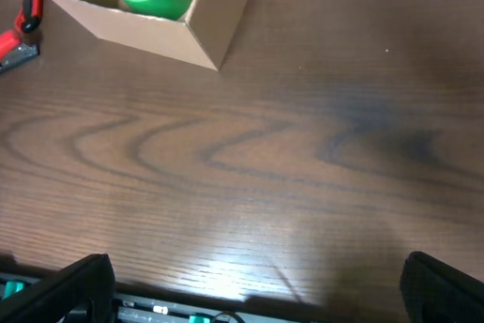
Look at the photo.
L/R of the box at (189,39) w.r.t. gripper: left
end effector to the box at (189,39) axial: 0.259 meters
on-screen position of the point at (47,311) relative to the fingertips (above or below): below
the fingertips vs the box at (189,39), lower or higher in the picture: lower
